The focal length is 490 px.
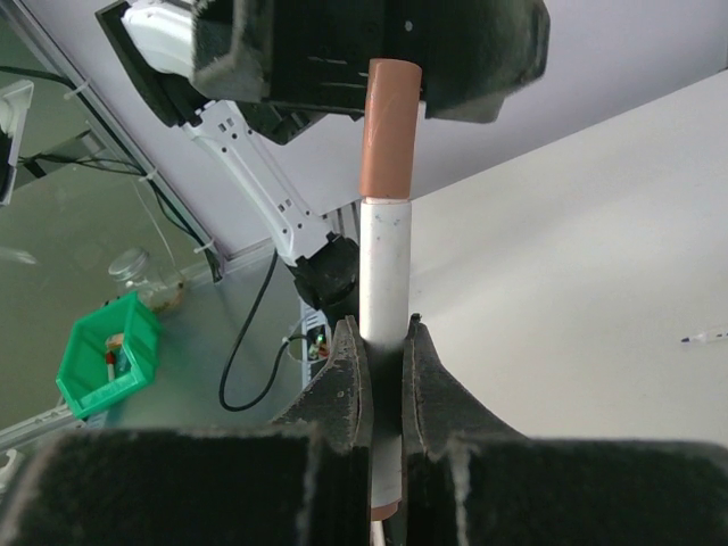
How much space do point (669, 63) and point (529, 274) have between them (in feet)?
1.739

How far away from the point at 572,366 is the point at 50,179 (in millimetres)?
846

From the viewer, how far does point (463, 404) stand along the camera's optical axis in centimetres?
8.4

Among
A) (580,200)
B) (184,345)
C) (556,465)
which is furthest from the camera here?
(184,345)

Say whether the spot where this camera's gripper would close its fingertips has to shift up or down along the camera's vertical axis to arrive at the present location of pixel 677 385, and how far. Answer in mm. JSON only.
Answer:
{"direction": "down", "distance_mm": 91}

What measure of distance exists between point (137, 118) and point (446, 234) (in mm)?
520

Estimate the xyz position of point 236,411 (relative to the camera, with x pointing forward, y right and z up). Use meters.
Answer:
(0.669, -0.170, -0.185)

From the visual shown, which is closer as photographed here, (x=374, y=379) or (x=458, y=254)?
(x=374, y=379)

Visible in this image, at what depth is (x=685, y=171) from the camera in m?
0.648

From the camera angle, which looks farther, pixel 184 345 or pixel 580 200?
pixel 184 345

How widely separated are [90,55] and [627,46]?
2.796ft

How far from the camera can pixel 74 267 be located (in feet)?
3.101

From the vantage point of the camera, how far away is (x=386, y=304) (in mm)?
121

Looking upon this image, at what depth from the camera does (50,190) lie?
2.785ft

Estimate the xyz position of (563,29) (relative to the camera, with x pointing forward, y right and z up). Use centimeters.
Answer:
(77.8, 32.7, 40.0)

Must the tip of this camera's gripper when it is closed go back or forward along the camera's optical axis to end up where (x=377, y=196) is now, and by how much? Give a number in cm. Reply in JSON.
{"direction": "back", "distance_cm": 3.4}

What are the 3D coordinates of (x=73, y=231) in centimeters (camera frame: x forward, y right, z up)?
(89.9, -51.4, 7.4)

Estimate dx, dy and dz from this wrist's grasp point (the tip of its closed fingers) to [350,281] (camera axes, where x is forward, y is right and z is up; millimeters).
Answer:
(470, -23, 6)

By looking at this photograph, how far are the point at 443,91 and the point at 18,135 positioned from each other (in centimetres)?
72.5

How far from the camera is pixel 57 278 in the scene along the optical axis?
3.137 feet

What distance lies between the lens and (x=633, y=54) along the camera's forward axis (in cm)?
81.1

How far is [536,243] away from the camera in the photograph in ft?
2.183

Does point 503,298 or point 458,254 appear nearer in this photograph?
point 503,298

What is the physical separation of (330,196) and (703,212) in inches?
23.82

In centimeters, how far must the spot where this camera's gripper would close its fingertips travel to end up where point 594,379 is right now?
42.4

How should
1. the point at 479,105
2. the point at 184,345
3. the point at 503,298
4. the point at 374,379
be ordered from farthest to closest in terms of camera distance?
the point at 184,345, the point at 503,298, the point at 479,105, the point at 374,379

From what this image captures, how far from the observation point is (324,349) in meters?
0.683
